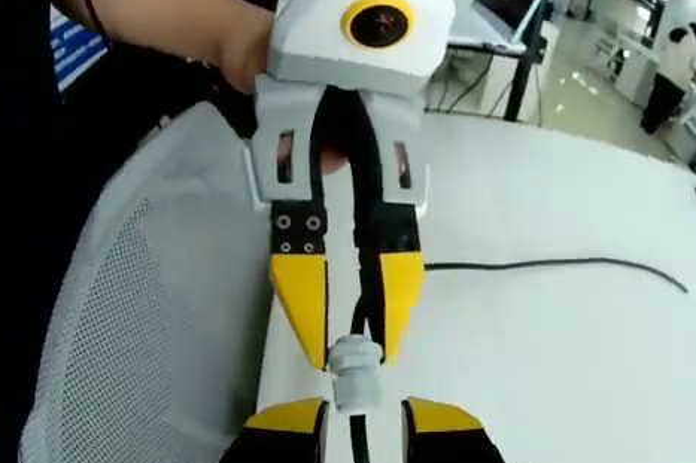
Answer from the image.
Quick check: width of the gland @ (353, 374)?

Around 1.8 cm.

